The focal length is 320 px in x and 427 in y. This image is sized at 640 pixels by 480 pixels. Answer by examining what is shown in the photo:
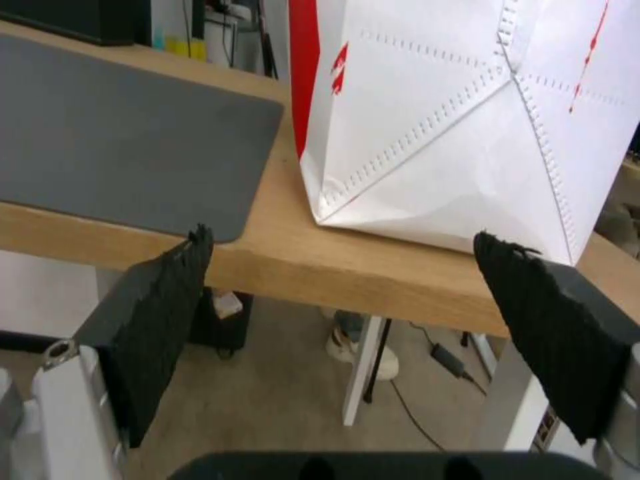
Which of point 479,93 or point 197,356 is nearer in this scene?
point 479,93

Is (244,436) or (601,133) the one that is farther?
(244,436)

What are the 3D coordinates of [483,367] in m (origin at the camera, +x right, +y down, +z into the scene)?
(0.740, 0.434, 1.460)

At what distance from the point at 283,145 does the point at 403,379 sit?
111.4 cm

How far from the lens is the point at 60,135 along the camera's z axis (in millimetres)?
250

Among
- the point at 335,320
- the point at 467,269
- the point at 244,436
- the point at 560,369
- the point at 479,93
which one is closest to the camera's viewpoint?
the point at 560,369

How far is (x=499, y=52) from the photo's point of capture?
0.19 m

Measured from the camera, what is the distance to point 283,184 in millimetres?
268

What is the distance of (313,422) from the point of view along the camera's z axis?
105.1cm

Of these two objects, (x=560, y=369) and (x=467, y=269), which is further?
(x=467, y=269)

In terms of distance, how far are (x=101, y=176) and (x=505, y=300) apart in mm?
236

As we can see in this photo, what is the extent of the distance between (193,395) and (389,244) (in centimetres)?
98.1

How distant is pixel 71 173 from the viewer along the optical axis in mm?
207

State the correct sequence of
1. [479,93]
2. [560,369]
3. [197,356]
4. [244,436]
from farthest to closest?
[197,356], [244,436], [479,93], [560,369]

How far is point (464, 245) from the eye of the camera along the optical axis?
224 mm

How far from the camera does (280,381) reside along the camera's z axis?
3.704ft

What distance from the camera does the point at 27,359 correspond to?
1008 mm

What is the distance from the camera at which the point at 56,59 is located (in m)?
0.44

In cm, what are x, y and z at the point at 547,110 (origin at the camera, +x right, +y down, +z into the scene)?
(13.9, -6.0, 19.7)

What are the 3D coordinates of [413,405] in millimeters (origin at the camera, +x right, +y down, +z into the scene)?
(344, 465, 1202)

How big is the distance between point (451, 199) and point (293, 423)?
954 mm

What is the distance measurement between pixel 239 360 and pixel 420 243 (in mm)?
1037

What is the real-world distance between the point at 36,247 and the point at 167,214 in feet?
0.22
